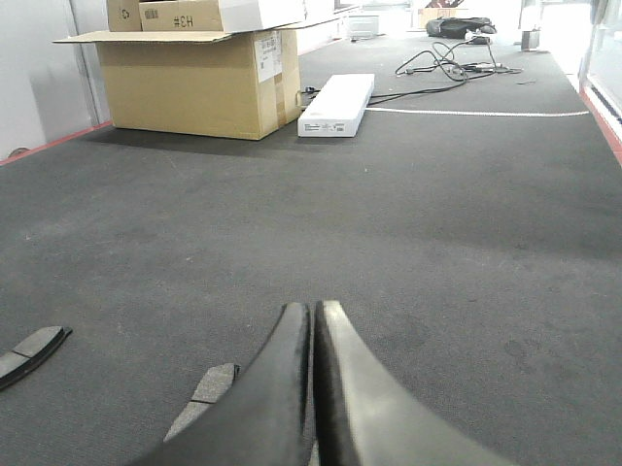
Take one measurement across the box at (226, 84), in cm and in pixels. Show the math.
True size: about 50.5 cm
Edges: (105, 85), (300, 84)
Apparent size = sqrt((300 - 105)^2 + (85 - 84)^2) = 195 px
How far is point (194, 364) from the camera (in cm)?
47.7
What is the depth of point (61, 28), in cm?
127.4
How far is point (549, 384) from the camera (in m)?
0.430
